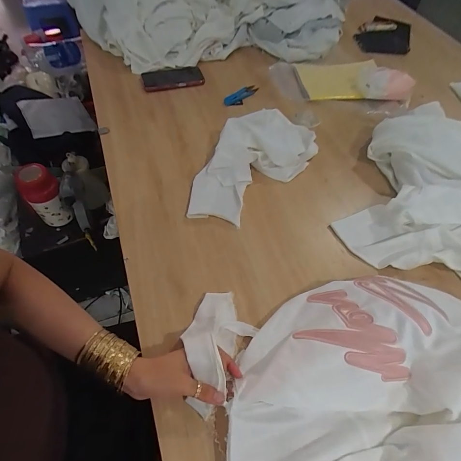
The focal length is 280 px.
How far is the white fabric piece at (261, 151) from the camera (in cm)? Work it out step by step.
Edge pixels: (276, 108), (209, 216)
Actual size across the view ≈ 26.2 cm
Apparent size = √((276 − 209)² + (216 − 108)²) = 127 px
Depth = focal length × actual size ÷ apparent size = 280 × 26.2 ÷ 127 = 57.8 cm
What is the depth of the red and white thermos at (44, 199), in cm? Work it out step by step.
Edge pixels: (20, 167), (70, 222)
Actual size across the view ≈ 22.7 cm
Apparent size = √((70 − 20)² + (222 − 167)²) = 74 px
Depth = focal length × actual size ÷ apparent size = 280 × 22.7 ÷ 74 = 85.9 cm
